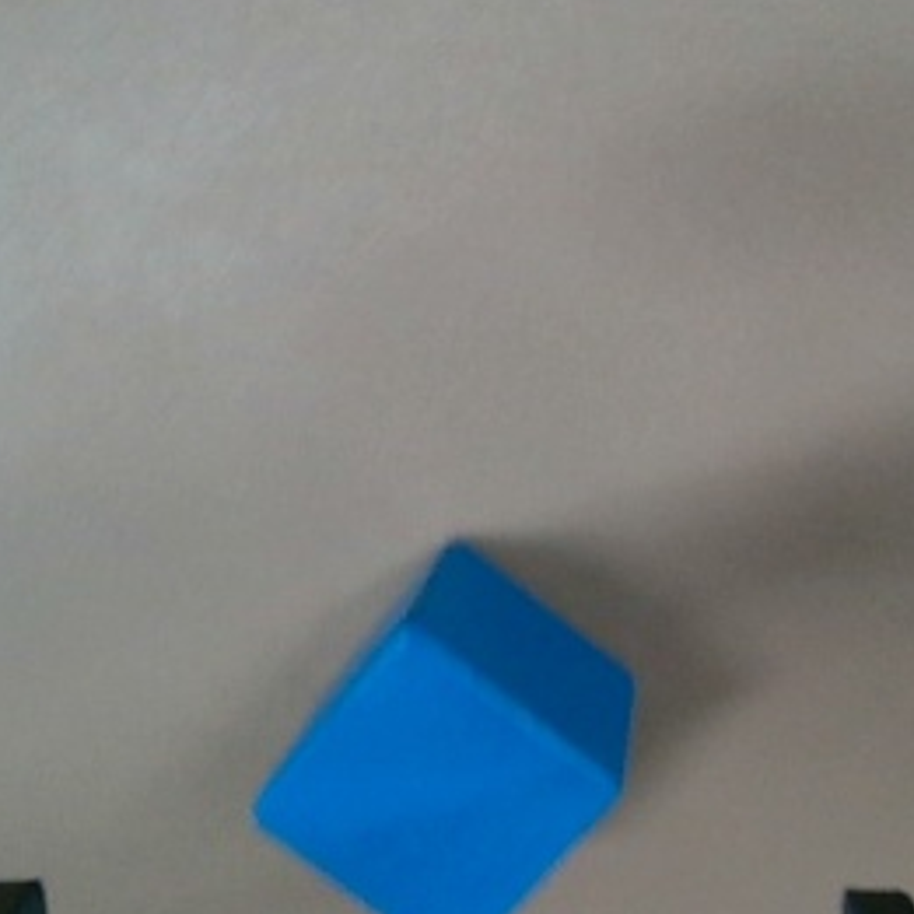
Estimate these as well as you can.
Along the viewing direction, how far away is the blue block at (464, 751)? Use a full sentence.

Measured from the camera, the blue block at (464, 751) is 23.3cm away.

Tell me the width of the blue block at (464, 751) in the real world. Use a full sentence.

The blue block at (464, 751) has a width of 4.8cm.

